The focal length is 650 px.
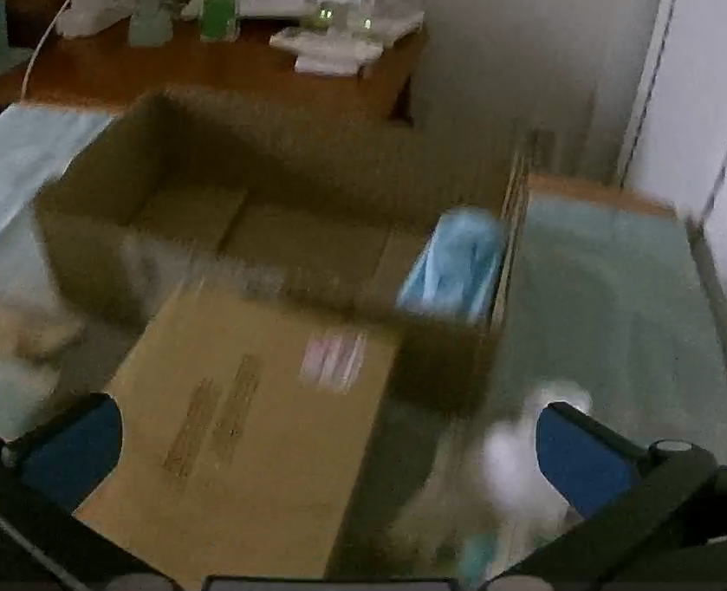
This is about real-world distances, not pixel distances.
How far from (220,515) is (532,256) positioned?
0.852ft

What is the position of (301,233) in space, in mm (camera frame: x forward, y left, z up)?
(376, 36, 36)

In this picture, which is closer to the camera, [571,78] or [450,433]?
[450,433]

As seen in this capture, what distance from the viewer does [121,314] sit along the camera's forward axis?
30.5 centimetres

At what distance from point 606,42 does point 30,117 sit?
77.4 cm

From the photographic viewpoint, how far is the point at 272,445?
0.665 feet

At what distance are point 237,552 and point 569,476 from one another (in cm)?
10.2

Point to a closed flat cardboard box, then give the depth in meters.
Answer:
(251, 424), 0.208 meters

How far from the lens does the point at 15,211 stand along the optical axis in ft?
1.258

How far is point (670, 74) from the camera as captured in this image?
28.16 inches

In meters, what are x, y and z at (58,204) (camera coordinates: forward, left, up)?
(0.294, 0.152, 0.044)

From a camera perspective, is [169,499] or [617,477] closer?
[617,477]

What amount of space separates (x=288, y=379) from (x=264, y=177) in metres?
0.192

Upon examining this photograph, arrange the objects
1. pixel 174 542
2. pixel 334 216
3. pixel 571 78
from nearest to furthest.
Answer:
1. pixel 174 542
2. pixel 334 216
3. pixel 571 78

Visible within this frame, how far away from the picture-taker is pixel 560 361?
315 mm

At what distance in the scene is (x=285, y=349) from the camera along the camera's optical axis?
23.4 cm

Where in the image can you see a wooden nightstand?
[216, 68]

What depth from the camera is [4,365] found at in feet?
0.797

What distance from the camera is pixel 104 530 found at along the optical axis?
0.172 meters
